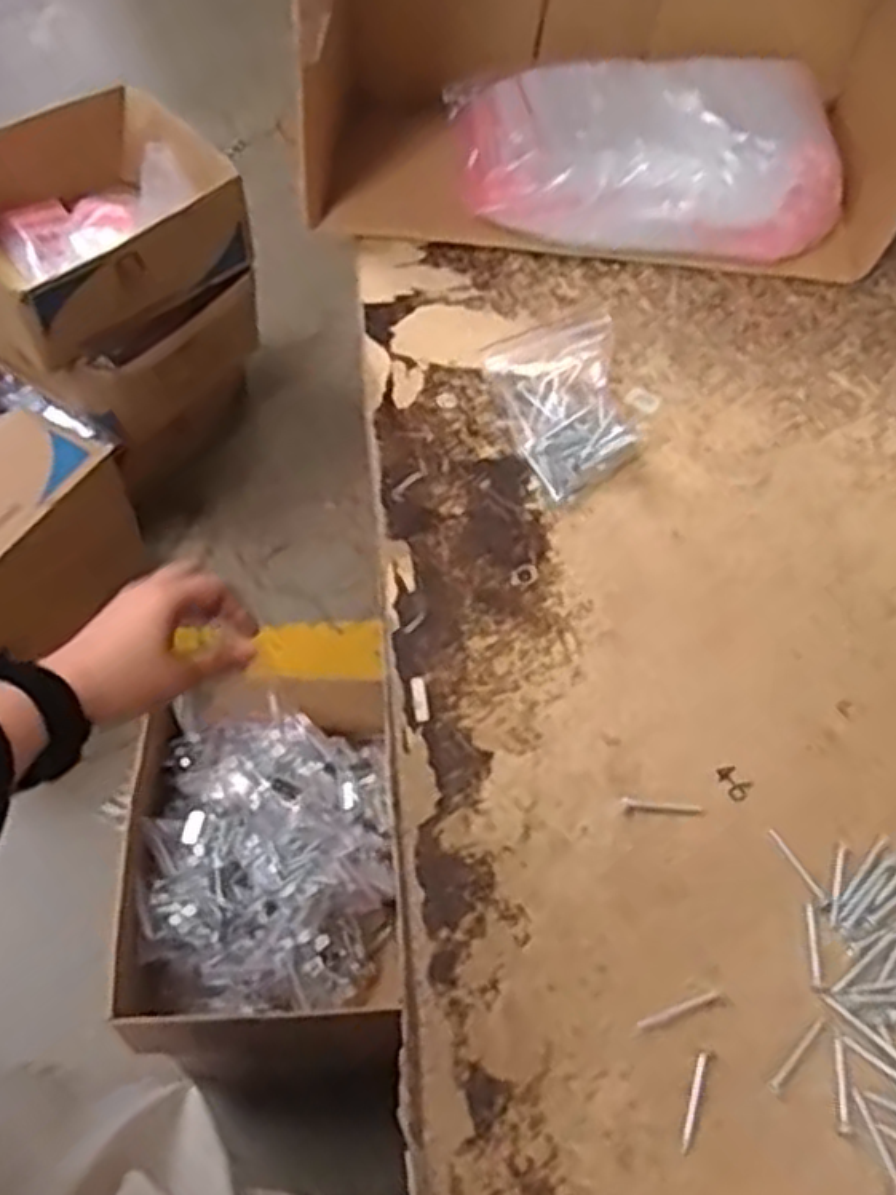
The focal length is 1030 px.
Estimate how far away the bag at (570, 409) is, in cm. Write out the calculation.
Edge pixels: (538, 327), (603, 478)
Real span ≈ 7.9 cm
Apparent span = √((603 − 538)² + (478 − 327)²) = 164 px
Depth = focal length × real span / apparent span = 1030 × 7.9 / 164 = 49.6 cm
